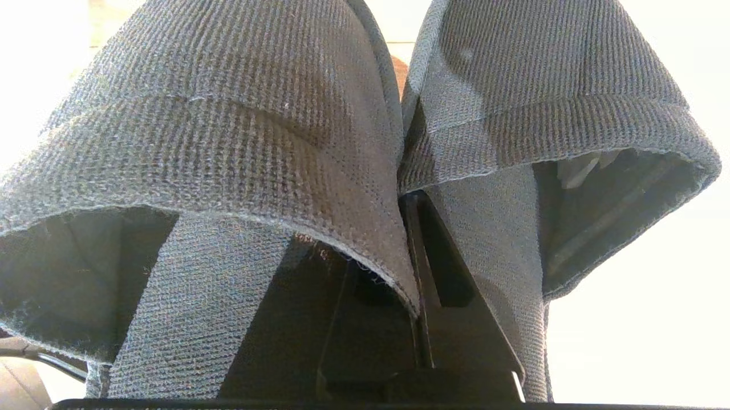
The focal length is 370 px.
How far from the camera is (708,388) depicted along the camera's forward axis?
53.5cm

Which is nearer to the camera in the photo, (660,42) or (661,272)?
(660,42)

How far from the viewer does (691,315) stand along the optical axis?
0.495m

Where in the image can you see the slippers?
[365,148]

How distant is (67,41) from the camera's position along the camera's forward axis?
38.5 cm

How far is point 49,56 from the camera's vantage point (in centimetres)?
39.1

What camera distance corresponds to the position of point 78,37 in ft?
1.257

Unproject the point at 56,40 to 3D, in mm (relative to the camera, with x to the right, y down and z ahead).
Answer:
(-329, -176, 385)

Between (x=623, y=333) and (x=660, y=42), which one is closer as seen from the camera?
(x=660, y=42)

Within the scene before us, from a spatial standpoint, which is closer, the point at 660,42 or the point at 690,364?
the point at 660,42

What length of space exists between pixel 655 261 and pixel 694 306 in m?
0.097

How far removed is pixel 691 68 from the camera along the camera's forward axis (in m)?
0.380

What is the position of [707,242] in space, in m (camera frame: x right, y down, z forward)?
(0.428, 0.045, 0.456)

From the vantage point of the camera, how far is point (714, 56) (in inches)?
14.76

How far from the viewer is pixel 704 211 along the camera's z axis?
442 millimetres

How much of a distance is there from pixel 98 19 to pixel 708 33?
623 millimetres

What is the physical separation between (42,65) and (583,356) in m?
0.776

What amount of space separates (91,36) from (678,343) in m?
0.831
